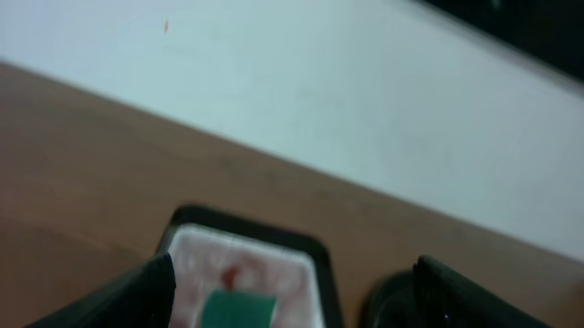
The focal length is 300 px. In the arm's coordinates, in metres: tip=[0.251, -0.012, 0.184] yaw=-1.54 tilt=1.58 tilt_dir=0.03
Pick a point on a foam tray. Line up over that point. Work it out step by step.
Foam tray: pixel (314, 251)
Going straight down, the gripper lands: below the picture
Error right in the picture ≈ 0.093 m
Error up in the picture ≈ 0.210 m
Picture right, in the arm's axes = (cos(yaw), sin(yaw)) = (cos(-1.54), sin(-1.54)) = (0.031, -1.000)
Picture up, in the arm's axes = (-sin(yaw), cos(yaw)) = (1.000, 0.031)
Move = error right × picture right + error up × picture up = 0.093 × (0.031, -1.000) + 0.210 × (1.000, 0.031) = (0.213, -0.086) m
New position = tip + move = (0.251, -0.012) + (0.213, -0.086) = (0.464, -0.098) m
Length of the move = √(0.213² + (-0.086)²) = 0.230 m
Lined up before the move (within 0.02 m)? 0.230 ≥ 0.02, so no
